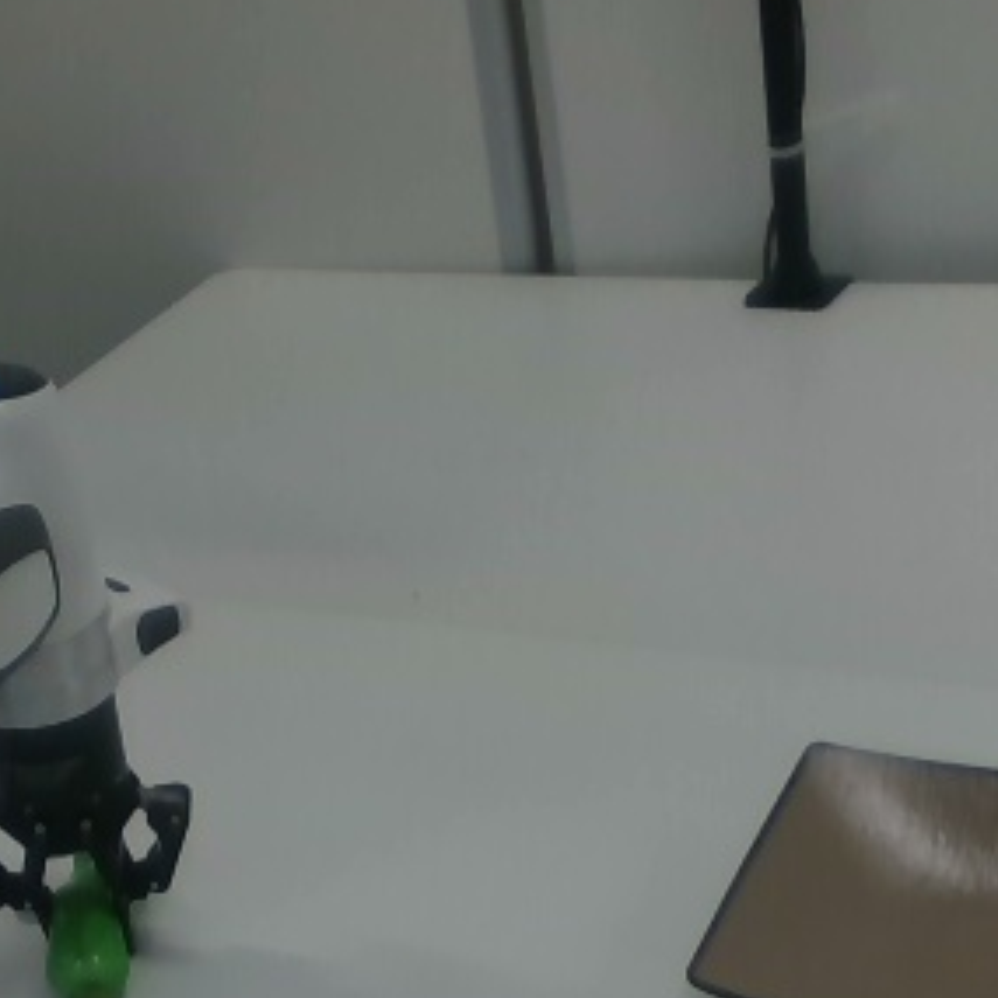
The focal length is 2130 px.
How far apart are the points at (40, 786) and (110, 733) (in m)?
0.05
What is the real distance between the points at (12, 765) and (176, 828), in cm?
10.3
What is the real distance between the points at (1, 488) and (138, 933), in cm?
31.5
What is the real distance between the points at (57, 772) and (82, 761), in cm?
1.4
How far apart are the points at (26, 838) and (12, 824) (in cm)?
1.2
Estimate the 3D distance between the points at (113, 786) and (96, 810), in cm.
1.8
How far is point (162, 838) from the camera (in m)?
1.16
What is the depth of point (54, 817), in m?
1.15
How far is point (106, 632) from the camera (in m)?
1.09
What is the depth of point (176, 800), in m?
1.16
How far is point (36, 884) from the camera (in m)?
1.17
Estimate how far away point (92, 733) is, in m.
1.10
